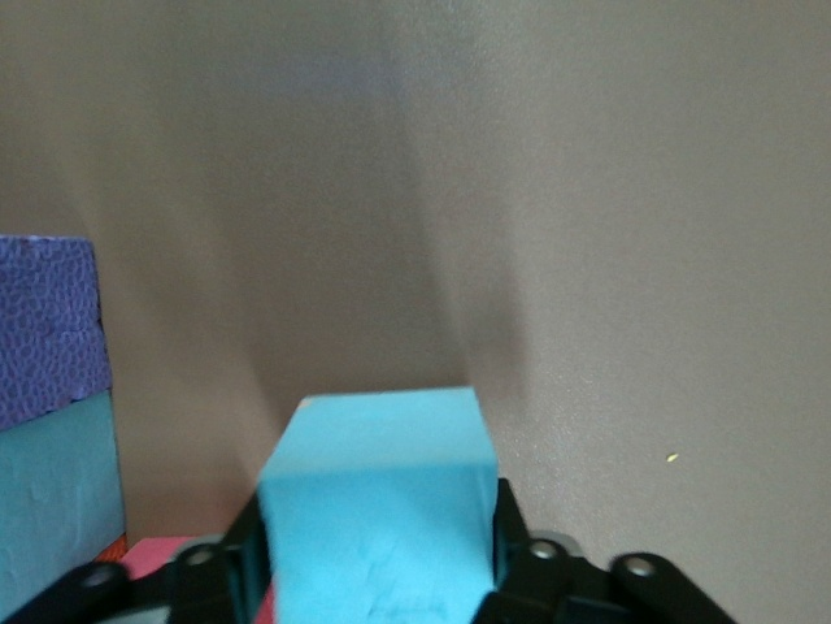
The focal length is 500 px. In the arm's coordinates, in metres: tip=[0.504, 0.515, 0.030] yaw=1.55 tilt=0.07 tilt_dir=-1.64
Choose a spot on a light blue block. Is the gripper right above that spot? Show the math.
Light blue block: at (379, 501)
Where the gripper would land: (385, 497)
Gap right in the picture ≈ 0.002 m
Gap up in the picture ≈ 0.013 m
Picture right, in the arm's axes = (cos(yaw), sin(yaw)) = (cos(1.55), sin(1.55)) = (0.021, 1.000)
Picture up, in the arm's axes = (-sin(yaw), cos(yaw)) = (-1.000, 0.021)
Move = gap right · picture right + gap up · picture up = 0.002 · (0.021, 1.000) + 0.013 · (-1.000, 0.021) = (-0.013, 0.002) m
Target = tip + move = (0.504, 0.515) + (-0.013, 0.002) = (0.491, 0.517) m
Distance to move = √((-0.013)² + 0.002²) = 0.013 m
Lined up (within 0.02 m)? 0.013 < 0.02, so yes
